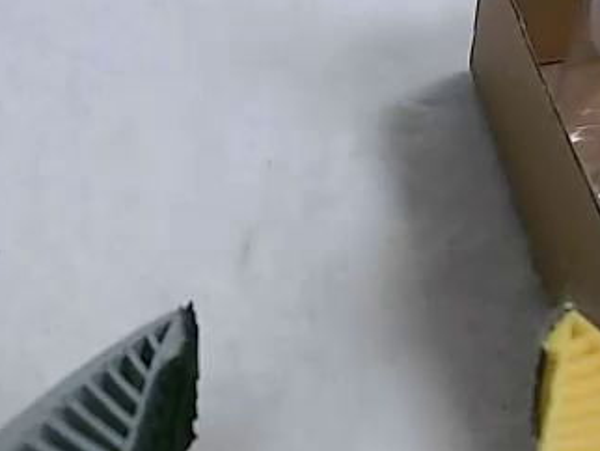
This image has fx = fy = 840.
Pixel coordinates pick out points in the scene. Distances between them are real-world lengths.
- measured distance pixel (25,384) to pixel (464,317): 126 millimeters
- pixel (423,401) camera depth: 232 millimeters
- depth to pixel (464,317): 245 millimeters
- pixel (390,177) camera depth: 276 millimeters
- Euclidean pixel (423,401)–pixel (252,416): 46 millimeters
